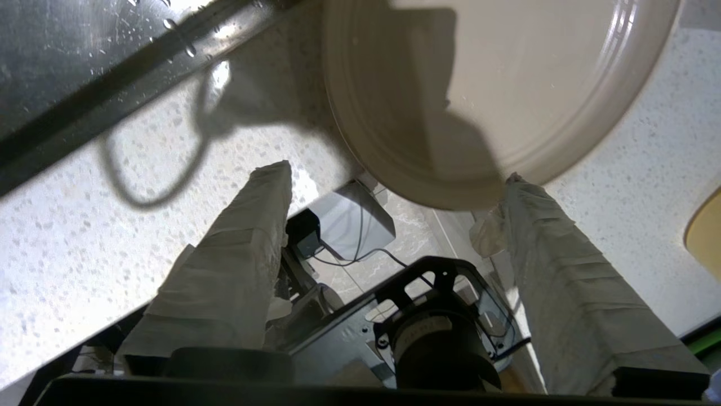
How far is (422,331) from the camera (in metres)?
0.32

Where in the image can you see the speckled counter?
(84, 225)

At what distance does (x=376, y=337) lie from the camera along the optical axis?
35.6 cm

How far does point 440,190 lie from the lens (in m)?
0.23

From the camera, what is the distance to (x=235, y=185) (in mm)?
211

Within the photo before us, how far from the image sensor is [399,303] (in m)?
0.35

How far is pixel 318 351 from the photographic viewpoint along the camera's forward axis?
1.177ft

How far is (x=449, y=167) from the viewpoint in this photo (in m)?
0.23

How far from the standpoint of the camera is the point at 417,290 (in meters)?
0.35

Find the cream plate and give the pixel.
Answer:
(495, 84)
